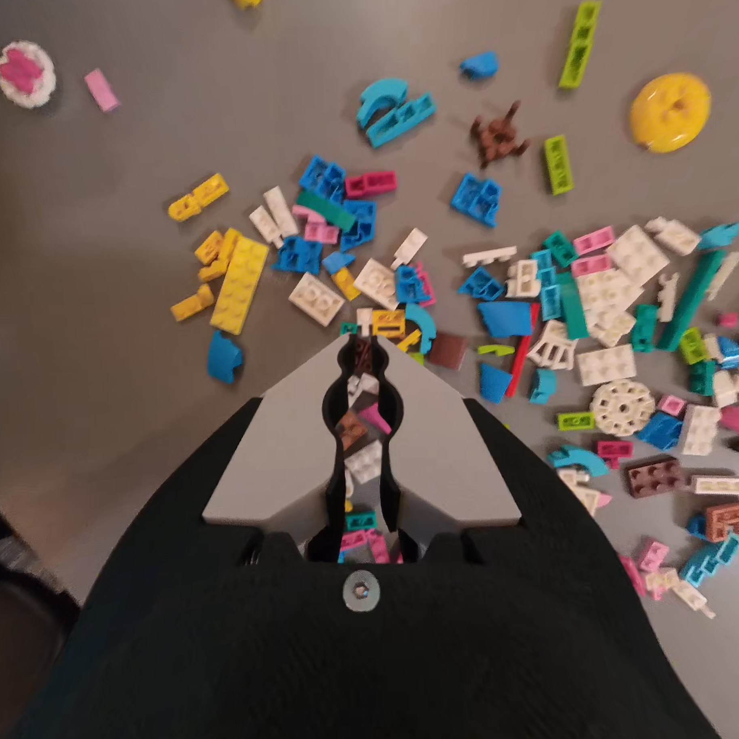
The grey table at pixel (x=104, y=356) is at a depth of 17.9 cm.
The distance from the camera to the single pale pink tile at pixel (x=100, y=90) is 15.7 cm.
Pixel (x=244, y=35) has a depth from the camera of 15.4 cm.
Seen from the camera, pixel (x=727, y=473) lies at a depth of 16.5 cm.
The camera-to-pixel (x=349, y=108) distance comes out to 15.6 cm.
